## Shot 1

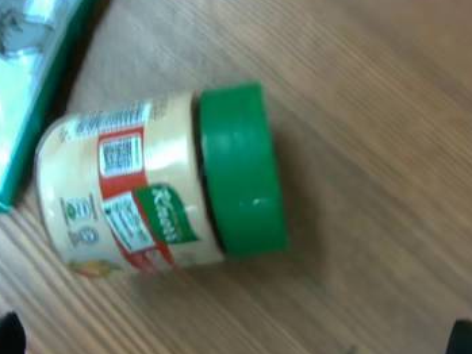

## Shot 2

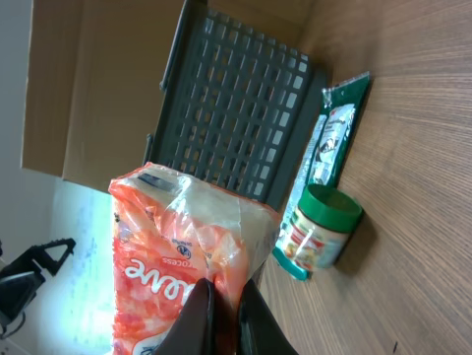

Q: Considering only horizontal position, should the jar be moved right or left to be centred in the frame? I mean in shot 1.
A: right
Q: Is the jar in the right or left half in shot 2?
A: right
